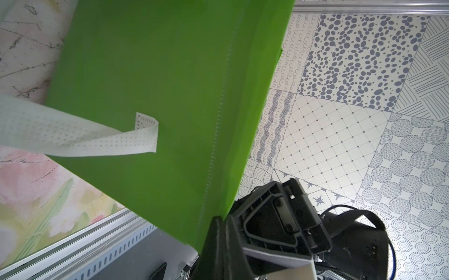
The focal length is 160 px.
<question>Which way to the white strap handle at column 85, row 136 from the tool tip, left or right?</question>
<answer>Left.</answer>
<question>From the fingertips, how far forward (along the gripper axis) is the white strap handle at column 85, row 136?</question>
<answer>0.9in.</answer>
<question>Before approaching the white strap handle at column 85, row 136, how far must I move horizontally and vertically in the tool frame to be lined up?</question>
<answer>3.3in to the left, then 1.8in up.</answer>
